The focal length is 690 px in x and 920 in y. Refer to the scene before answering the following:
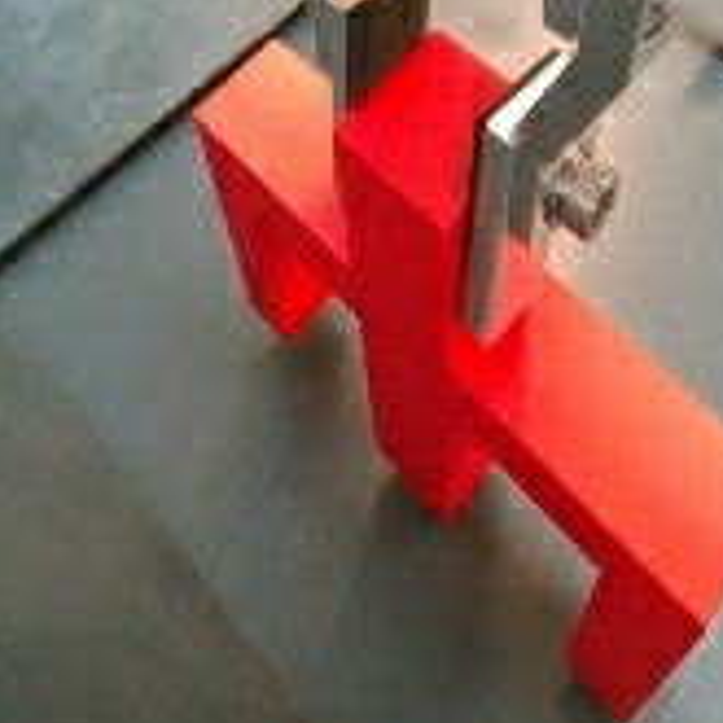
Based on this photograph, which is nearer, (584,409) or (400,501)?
(584,409)

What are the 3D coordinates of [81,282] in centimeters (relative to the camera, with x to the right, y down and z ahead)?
(-11.0, -2.3, 27.5)

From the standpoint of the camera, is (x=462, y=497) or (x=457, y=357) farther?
(x=462, y=497)

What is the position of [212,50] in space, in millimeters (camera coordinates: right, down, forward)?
(-68, -106, 316)

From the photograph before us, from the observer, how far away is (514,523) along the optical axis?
211mm

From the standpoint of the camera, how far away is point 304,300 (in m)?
0.244

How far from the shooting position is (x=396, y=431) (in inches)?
8.29

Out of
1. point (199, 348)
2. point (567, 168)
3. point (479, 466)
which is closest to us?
point (567, 168)

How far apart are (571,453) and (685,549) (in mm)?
27

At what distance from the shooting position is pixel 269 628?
203 millimetres

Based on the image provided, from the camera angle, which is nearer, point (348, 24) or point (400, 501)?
point (348, 24)

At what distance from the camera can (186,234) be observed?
0.925 ft

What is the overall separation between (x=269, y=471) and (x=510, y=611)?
84 mm

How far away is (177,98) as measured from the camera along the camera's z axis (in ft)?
1.012

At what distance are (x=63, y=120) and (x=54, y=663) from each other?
191 mm

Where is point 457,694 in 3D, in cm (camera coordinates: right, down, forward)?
(2.7, 7.0, 18.9)

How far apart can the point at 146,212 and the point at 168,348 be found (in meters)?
0.058

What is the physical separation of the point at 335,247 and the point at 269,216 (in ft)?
0.114

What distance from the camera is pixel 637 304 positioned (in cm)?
24.3

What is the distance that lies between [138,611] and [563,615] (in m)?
0.118

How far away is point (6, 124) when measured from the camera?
0.913 ft

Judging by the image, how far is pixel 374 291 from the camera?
17.0cm

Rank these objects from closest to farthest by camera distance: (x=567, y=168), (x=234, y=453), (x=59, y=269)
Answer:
(x=567, y=168) < (x=234, y=453) < (x=59, y=269)
